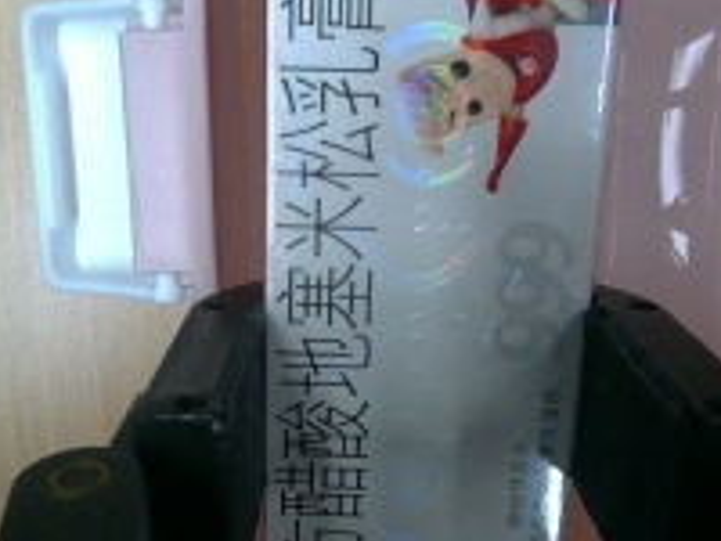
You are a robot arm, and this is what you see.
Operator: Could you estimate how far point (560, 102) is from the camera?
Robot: 0.089 m
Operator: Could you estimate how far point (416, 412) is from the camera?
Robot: 0.093 m
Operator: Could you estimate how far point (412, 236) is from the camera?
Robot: 0.091 m
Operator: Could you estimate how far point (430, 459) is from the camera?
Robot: 0.093 m
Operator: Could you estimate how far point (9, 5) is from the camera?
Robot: 0.220 m
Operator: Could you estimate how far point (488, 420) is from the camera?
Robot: 0.093 m
